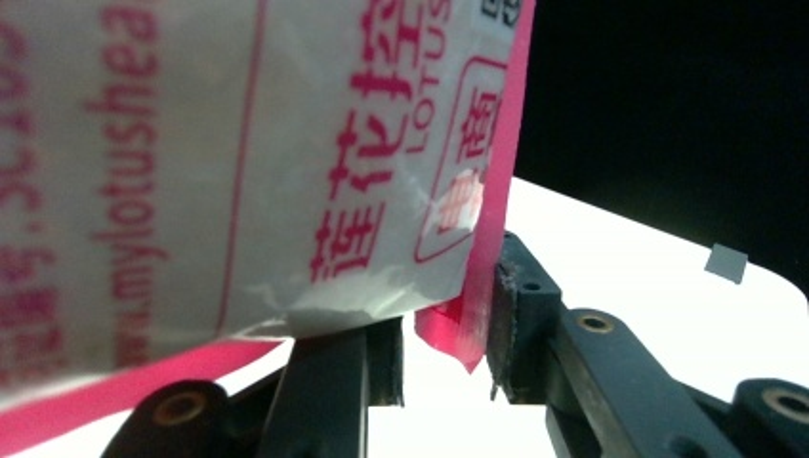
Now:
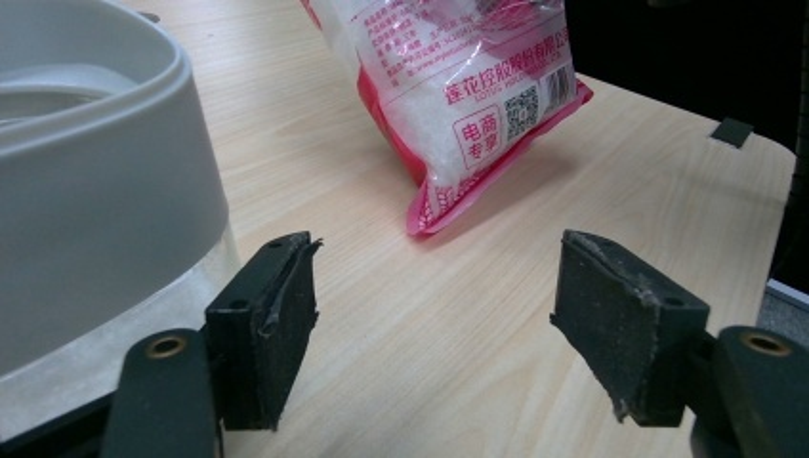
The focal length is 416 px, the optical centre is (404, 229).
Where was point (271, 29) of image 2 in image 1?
hidden
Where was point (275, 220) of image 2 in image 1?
hidden
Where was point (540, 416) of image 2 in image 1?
out of view
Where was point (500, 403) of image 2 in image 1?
out of view
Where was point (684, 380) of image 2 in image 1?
on the gripper
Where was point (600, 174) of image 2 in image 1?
hidden
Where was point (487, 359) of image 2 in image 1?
out of view
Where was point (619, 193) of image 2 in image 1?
hidden
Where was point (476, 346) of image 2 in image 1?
out of view
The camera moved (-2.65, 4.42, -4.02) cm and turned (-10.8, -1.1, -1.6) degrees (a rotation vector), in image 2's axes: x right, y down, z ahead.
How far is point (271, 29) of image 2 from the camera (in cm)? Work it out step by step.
In image 1: hidden, so can't triangulate
Estimated depth ≈ 38.7 cm
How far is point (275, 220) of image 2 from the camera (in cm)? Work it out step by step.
In image 1: hidden, so can't triangulate
Estimated depth ≈ 19.6 cm
